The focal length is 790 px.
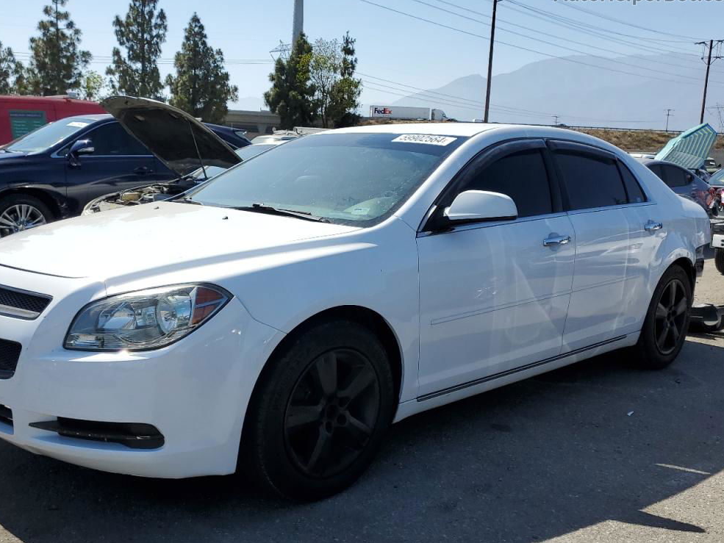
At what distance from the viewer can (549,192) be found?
15.2 feet

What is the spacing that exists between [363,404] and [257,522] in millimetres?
690

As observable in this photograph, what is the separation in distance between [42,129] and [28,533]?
27.3 ft

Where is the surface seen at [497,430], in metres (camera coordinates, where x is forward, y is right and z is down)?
(4.39, 0.75, 0.87)

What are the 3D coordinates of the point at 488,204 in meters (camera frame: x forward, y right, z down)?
(3.76, 0.59, -0.31)

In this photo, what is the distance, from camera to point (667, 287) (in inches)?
222

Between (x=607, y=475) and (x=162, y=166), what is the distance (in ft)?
26.3

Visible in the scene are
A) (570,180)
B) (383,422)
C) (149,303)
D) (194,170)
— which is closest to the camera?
(149,303)

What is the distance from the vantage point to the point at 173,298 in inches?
115

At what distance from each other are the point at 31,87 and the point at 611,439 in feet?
172

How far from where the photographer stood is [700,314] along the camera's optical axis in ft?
23.2

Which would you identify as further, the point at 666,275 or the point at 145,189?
the point at 145,189

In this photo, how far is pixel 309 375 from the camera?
10.7 ft

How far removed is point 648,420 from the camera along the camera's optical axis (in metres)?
4.72

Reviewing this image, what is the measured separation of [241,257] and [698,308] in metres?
5.21

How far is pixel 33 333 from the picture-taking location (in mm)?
2889

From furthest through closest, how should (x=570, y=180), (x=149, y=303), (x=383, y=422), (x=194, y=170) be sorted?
(x=194, y=170) → (x=570, y=180) → (x=383, y=422) → (x=149, y=303)

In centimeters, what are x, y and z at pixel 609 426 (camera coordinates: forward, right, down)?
(457, 141, 88)

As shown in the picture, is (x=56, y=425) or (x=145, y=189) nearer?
(x=56, y=425)

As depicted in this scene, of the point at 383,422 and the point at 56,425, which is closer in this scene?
the point at 56,425

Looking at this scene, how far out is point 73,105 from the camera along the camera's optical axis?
12.2 meters

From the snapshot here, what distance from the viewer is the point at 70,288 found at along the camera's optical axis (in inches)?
116

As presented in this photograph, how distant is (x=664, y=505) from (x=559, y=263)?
1.43m
